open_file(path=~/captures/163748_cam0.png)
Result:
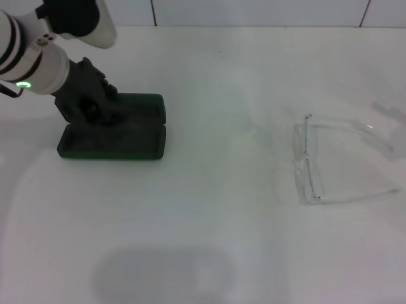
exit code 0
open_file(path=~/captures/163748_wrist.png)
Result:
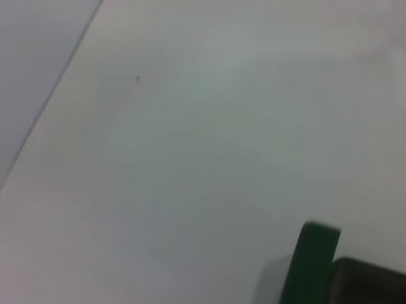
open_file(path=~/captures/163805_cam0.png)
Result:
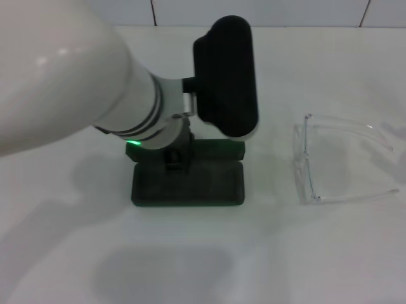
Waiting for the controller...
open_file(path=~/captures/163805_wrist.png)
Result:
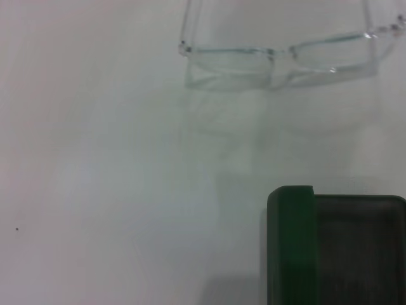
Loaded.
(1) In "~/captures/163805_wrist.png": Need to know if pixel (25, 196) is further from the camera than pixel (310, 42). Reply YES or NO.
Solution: YES
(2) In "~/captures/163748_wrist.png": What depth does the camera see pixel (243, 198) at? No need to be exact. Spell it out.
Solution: thirty centimetres
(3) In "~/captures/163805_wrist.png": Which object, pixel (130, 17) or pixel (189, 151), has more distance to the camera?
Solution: pixel (130, 17)
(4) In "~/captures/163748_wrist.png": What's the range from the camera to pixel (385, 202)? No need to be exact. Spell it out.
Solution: twenty-seven centimetres
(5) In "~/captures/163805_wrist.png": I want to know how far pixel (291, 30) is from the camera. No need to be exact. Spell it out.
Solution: thirty centimetres
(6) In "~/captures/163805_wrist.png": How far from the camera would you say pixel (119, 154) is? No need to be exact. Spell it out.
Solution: thirty-four centimetres
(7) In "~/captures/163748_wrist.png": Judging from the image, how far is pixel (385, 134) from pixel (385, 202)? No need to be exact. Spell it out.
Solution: four centimetres
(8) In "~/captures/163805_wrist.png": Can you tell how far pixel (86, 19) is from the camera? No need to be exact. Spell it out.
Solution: thirty-eight centimetres
